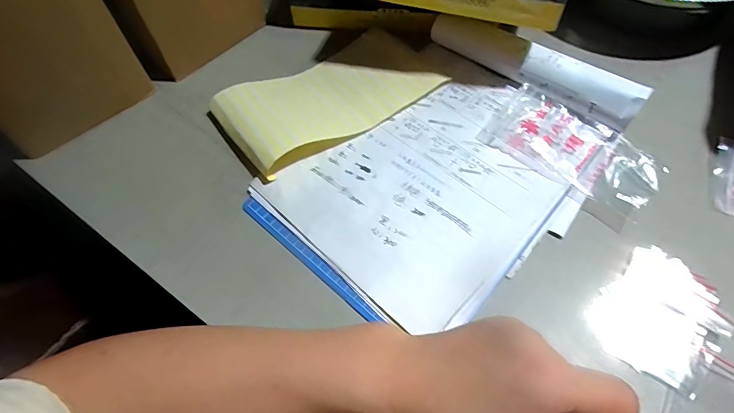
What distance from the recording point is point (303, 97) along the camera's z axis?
400 mm

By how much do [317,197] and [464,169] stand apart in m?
0.14

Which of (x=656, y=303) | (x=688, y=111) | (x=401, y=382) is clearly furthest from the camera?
(x=688, y=111)

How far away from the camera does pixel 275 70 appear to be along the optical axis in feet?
1.49

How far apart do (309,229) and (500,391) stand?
0.648 ft

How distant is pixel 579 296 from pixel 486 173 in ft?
0.41

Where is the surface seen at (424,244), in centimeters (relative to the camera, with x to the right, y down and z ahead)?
(4.7, 3.1, 32.6)

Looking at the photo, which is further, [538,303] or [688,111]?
[688,111]

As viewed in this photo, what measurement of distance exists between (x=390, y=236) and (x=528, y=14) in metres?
0.23

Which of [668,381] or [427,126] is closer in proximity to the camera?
[668,381]

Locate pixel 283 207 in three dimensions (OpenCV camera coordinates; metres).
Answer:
(-0.075, 0.001, 0.354)

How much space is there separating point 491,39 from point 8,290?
83.0 cm

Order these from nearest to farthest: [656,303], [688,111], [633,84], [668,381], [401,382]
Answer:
[401,382]
[668,381]
[656,303]
[633,84]
[688,111]

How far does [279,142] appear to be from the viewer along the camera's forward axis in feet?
1.15

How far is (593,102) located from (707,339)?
21.0 cm

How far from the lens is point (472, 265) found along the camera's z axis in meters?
0.31

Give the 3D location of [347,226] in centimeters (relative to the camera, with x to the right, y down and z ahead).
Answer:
(-1.7, 1.7, 33.8)

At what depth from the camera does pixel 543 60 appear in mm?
383

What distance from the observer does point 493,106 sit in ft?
1.29

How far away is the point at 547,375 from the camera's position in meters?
0.20

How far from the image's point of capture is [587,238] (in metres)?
0.33

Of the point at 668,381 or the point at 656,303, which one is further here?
the point at 656,303

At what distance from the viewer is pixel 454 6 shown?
36.4 cm
